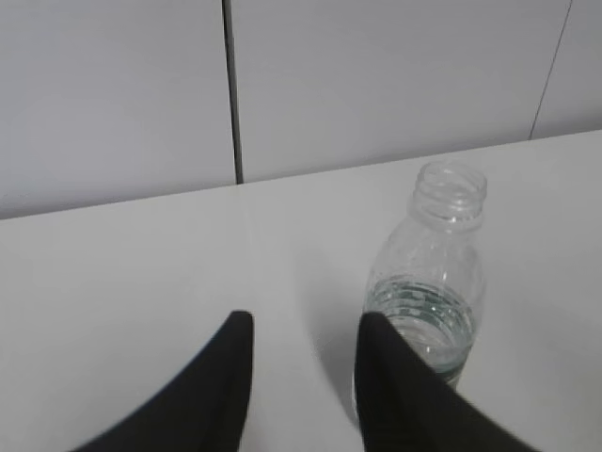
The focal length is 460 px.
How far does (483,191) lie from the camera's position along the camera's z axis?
19.8cm

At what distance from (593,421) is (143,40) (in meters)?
0.44

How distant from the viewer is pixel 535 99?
0.59 metres

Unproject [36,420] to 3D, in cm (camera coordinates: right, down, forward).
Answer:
(-16.3, 12.9, 28.7)

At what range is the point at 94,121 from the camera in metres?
0.44

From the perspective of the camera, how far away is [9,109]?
0.42 metres

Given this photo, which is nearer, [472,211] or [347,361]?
[472,211]

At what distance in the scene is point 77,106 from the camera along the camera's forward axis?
43.2 centimetres

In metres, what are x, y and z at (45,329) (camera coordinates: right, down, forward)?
(-0.190, 0.088, 0.348)

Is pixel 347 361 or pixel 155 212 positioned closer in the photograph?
pixel 347 361

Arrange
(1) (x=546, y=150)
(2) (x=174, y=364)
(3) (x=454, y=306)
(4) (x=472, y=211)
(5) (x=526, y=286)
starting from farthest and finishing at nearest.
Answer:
(1) (x=546, y=150)
(5) (x=526, y=286)
(2) (x=174, y=364)
(3) (x=454, y=306)
(4) (x=472, y=211)

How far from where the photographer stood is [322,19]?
1.473 ft

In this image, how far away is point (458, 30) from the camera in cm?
50.0

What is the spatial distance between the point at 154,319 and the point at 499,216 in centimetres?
34.3

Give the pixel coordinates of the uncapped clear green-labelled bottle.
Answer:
(428, 273)

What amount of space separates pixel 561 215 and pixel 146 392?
41.7 cm

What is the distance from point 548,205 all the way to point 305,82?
285 mm

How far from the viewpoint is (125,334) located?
34.4 cm
